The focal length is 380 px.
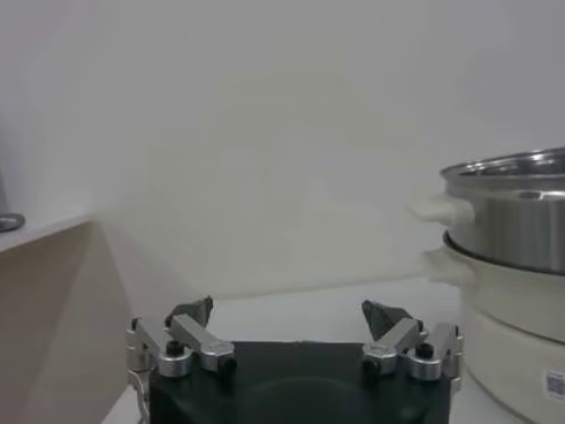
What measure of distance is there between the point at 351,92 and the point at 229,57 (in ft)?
0.734

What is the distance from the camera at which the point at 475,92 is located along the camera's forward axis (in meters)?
0.649

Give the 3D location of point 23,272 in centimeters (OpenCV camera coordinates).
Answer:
(-53.8, 12.5, 76.7)

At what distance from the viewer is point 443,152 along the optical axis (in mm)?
663

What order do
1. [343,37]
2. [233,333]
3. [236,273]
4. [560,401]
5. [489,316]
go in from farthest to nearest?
[236,273] → [343,37] → [233,333] → [489,316] → [560,401]

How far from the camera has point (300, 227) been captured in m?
0.699

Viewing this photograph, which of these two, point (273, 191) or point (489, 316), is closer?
point (489, 316)

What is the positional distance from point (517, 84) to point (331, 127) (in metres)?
0.315

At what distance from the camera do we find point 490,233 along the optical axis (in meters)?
0.320

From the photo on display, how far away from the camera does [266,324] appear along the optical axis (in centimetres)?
57.9

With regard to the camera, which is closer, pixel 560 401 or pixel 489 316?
pixel 560 401

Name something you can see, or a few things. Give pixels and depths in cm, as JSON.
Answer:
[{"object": "steamer", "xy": [549, 218], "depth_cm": 28.1}]

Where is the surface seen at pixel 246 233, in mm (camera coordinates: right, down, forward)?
(-67, 40, 710)

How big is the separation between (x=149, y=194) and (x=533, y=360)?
2.085 feet

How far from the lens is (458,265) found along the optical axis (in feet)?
1.166

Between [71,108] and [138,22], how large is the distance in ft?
0.675

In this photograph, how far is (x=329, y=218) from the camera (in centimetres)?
69.3

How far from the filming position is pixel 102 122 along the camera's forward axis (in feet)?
2.331
